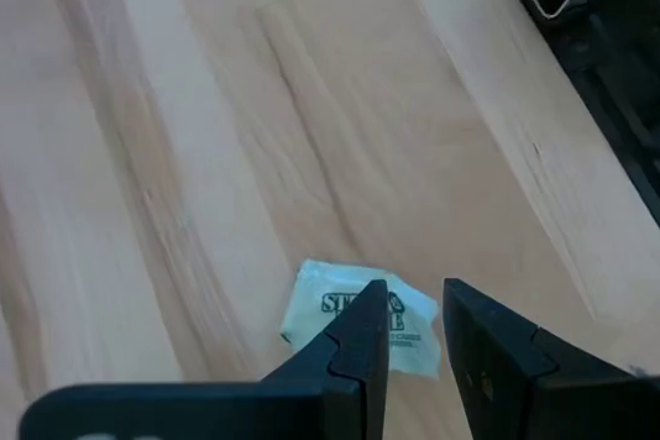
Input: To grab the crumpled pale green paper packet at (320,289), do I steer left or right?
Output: Left
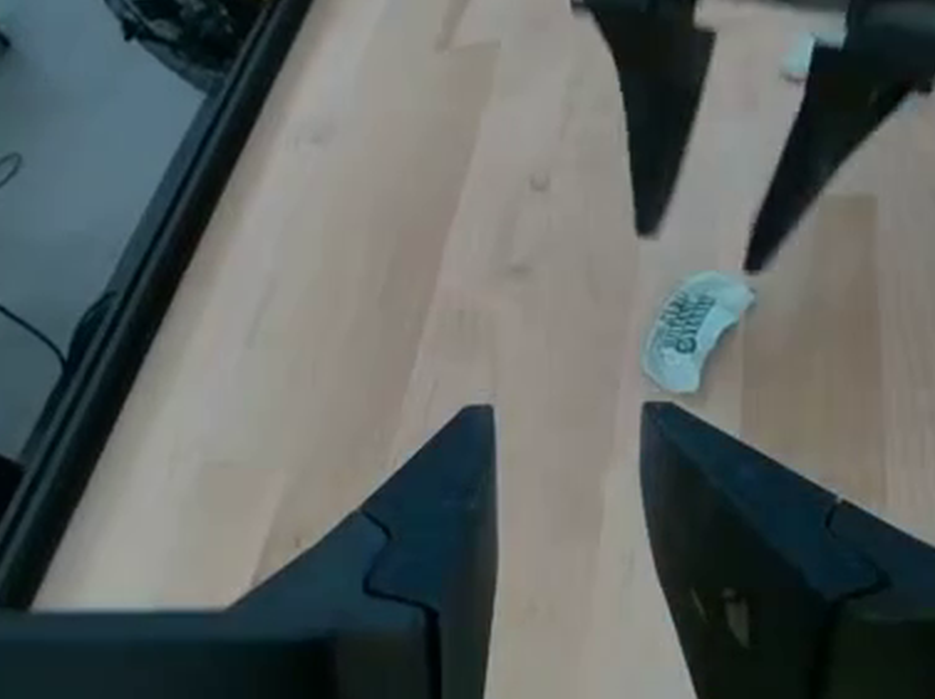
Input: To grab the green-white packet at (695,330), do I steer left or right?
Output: Right
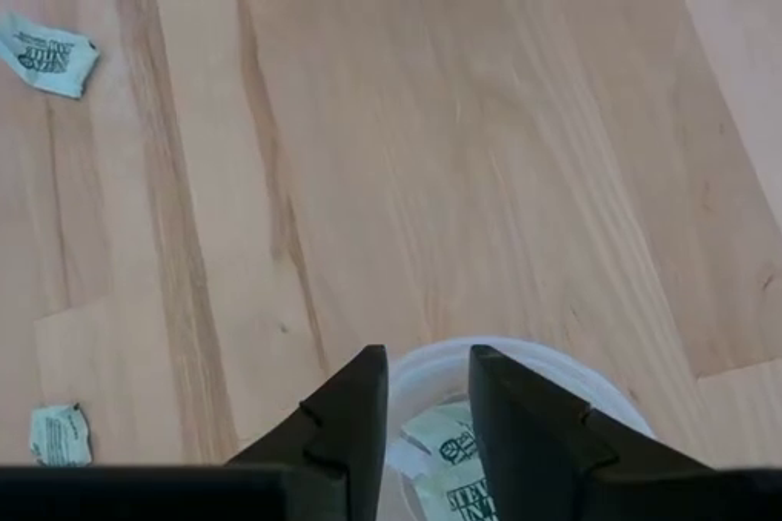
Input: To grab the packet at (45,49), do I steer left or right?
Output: Left
